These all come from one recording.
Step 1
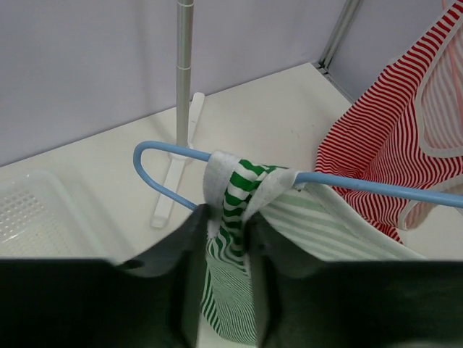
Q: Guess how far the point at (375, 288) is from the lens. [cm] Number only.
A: 3.2
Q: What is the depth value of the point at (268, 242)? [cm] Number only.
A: 9.4
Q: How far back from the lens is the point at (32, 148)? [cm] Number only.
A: 59.5
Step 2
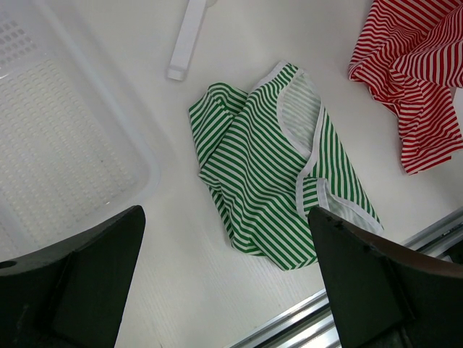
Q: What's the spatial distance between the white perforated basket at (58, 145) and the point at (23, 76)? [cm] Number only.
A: 12.7
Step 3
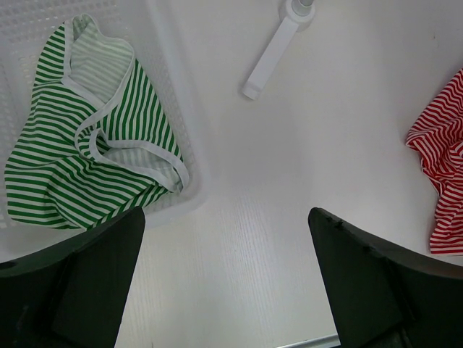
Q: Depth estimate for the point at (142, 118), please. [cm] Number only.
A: 41.0
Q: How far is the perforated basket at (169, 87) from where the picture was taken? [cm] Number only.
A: 36.9
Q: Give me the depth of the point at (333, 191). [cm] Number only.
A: 48.4
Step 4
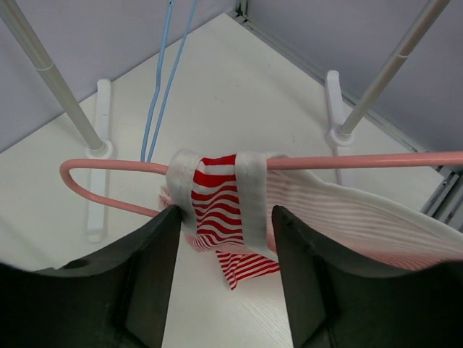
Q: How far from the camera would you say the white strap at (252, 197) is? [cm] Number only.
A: 14.2
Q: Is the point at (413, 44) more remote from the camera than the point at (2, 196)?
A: nope
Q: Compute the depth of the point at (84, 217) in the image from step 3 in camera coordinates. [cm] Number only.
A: 34.0
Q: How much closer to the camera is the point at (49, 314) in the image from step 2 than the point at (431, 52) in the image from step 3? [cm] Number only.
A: 46.7
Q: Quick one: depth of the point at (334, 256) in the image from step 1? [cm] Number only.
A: 15.5
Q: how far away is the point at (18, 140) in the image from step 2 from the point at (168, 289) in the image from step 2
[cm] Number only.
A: 32.9
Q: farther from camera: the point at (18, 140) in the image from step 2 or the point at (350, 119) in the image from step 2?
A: point at (350, 119) in the image from step 2
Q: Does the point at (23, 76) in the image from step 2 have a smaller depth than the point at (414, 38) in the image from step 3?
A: yep
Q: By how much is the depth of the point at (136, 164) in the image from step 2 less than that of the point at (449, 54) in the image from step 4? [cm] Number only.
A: 7.6
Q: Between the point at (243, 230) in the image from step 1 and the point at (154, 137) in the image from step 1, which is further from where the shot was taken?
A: point at (154, 137) in the image from step 1
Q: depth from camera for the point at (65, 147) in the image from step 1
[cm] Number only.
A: 63.1
